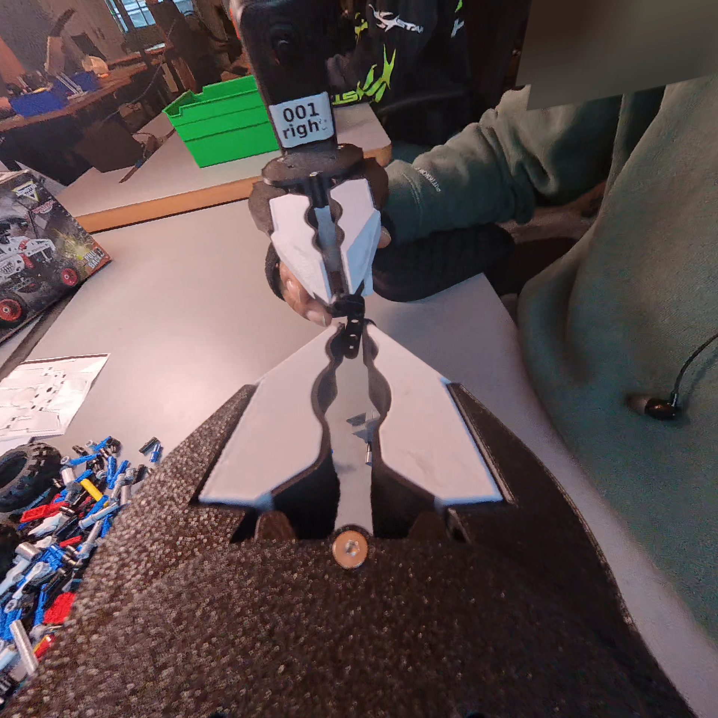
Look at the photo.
Is point x=55, y=522 less than 0.1 m out from the lens? Reply YES or NO. -> NO
Which is nearest the camera out of point x=229, y=164 and point x=313, y=125? -> point x=313, y=125
Which is the more faraway one, point x=691, y=689 or point x=541, y=377? -> point x=541, y=377
Tell me: point x=58, y=96 or point x=587, y=188, which is nearer the camera? -> point x=587, y=188
What is the true 3D distance from point x=691, y=689 to point x=313, y=125? Measure in m. No need to be exact. -> 0.38
Distance of point x=587, y=188 relative to point x=541, y=377? Measure in m. No need to be exact. -> 0.23
What distance separates point x=58, y=96 from point x=55, y=522? Measure in m. No need to be exact. -> 3.27
